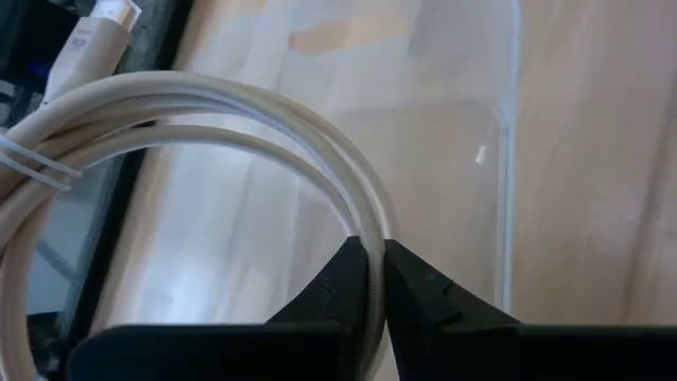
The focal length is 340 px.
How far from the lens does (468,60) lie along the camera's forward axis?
18.3 centimetres

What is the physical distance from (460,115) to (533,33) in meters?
0.05

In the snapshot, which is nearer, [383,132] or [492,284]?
[492,284]

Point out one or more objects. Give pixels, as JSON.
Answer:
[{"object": "coiled USB cable", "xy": [213, 118]}]

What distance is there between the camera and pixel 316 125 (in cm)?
11.8

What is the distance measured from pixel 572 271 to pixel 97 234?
1.158ft

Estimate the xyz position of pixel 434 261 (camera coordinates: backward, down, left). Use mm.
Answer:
(-169, 33, -46)

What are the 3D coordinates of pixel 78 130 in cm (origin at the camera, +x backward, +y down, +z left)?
(-10.3, -2.0, 7.9)

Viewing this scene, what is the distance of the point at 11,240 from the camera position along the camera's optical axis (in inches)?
3.76

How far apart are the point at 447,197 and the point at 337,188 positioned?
8.0cm

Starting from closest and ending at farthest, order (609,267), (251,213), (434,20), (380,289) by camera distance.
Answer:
1. (380,289)
2. (609,267)
3. (434,20)
4. (251,213)

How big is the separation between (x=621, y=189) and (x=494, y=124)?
5.9 centimetres

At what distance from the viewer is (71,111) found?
0.10 metres

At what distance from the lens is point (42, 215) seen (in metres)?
0.10

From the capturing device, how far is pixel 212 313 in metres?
0.23

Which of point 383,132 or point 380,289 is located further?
point 383,132

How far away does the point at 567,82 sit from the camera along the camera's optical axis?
15.7 cm

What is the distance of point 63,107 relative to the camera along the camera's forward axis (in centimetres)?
9.8
